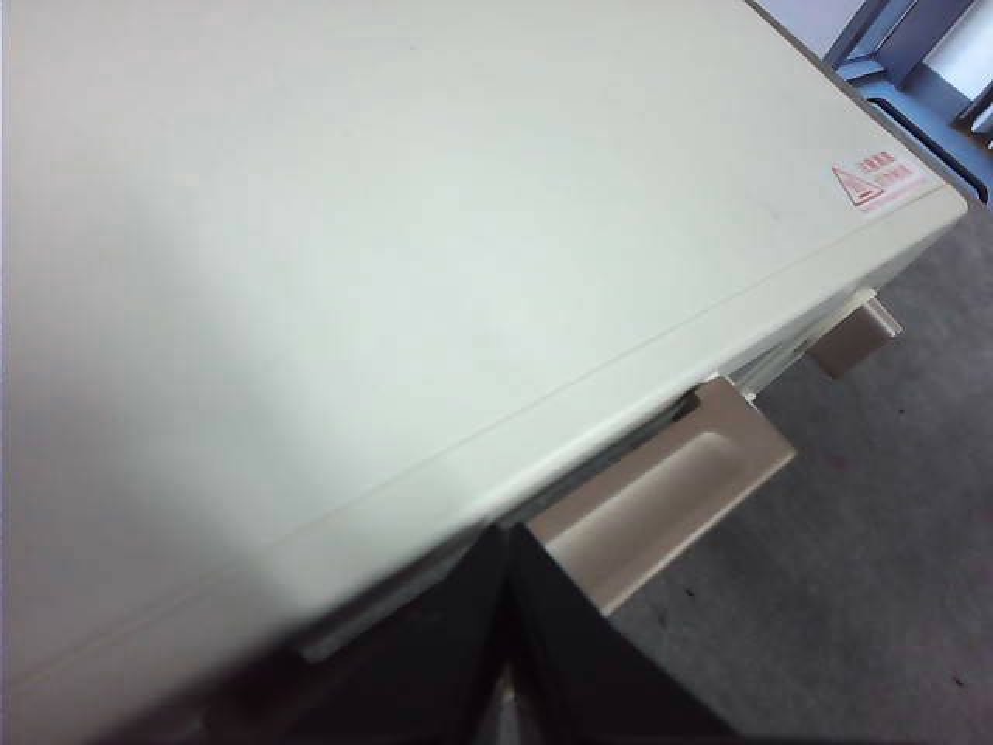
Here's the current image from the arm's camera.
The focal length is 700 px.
Is the pointing axis of your fingers within 0.7 inches of the handle located at <667, 497>? Yes or no?
no
Tell me how much farther the gripper must advance to line up with the handle located at <667, 497>.
around 1.0 inches
